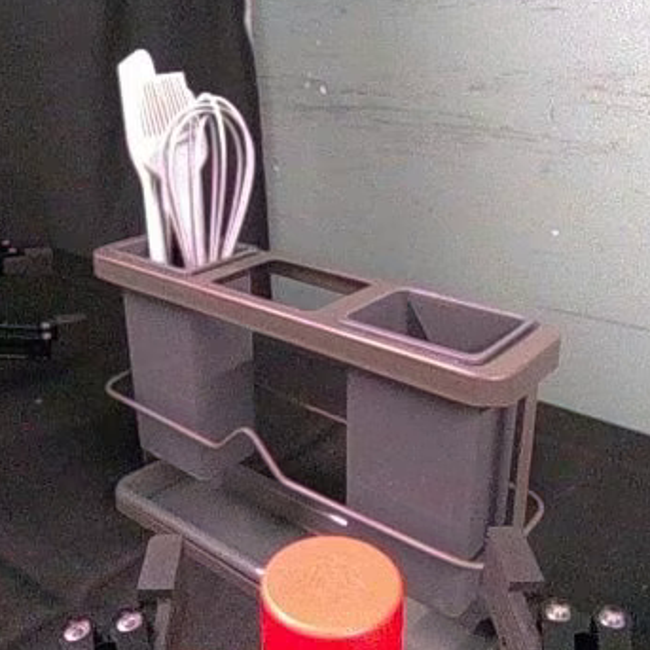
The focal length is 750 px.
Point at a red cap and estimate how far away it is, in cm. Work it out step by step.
Position in the image: (328, 622)
Opposite edges: (258, 621), (404, 621)
Span in pixels = 404 - 258 = 146 px
True span ≈ 2.8 cm
Depth = focal length · true span / span in pixels = 750 · 2.8 / 146 = 14.4 cm
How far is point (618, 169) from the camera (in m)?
0.755
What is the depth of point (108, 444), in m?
0.513
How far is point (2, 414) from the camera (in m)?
0.550
